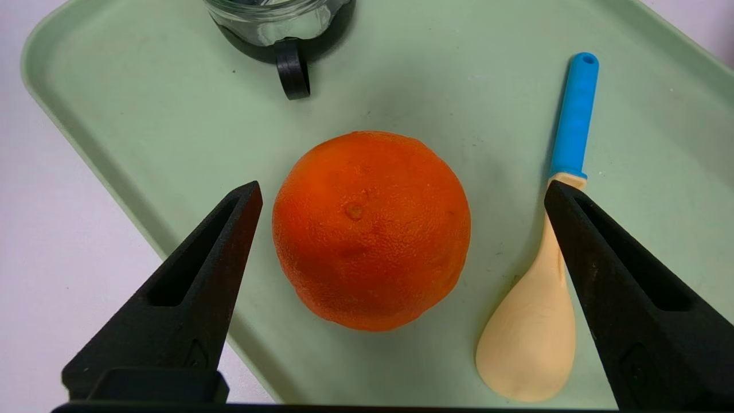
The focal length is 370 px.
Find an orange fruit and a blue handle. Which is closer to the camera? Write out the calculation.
Orange fruit: pixel (373, 221), depth ≈ 11.0 cm
Blue handle: pixel (574, 119), depth ≈ 18.3 cm
Comparison: 11.0 < 18.3
Answer: orange fruit
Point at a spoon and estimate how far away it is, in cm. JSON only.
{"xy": [526, 347], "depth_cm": 16.0}
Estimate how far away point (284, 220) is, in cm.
12.1
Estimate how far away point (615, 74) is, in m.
0.199
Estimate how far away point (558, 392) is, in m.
0.163
